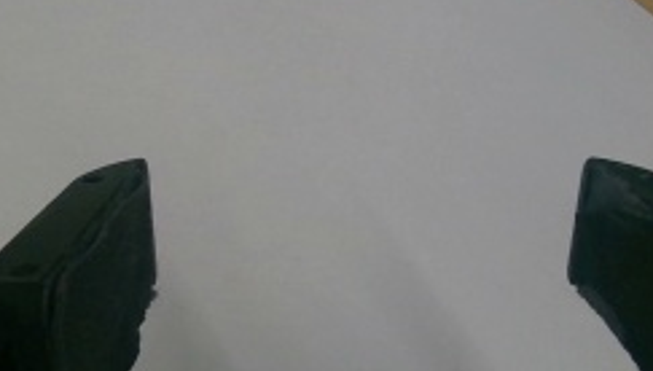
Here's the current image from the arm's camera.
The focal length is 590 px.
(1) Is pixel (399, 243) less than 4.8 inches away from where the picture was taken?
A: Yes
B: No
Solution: B: No
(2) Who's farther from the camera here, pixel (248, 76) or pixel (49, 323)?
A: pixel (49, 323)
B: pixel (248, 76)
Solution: B: pixel (248, 76)
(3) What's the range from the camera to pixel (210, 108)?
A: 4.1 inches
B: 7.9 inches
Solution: B: 7.9 inches
